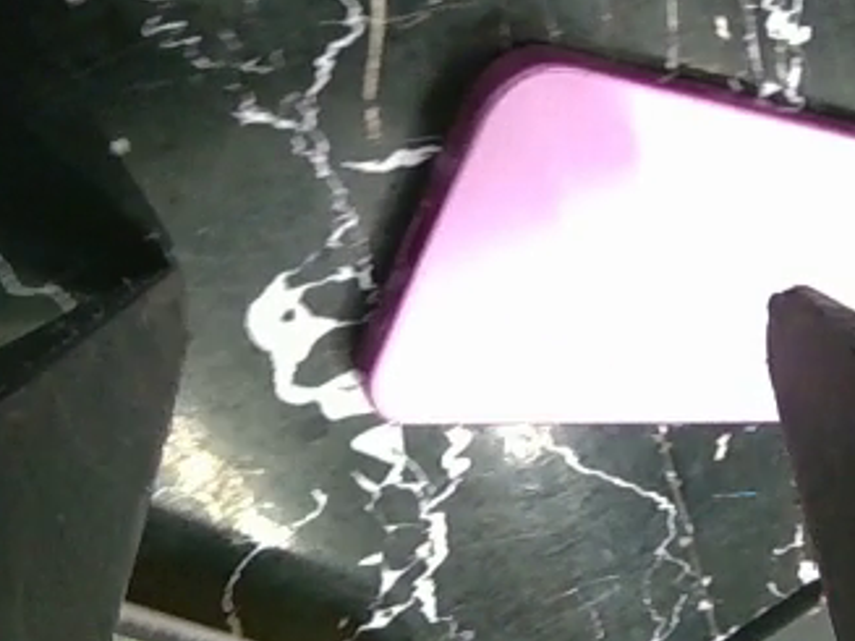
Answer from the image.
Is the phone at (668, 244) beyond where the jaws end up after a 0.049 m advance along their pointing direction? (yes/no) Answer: no
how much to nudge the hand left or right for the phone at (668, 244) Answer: 0.03 m right or so.
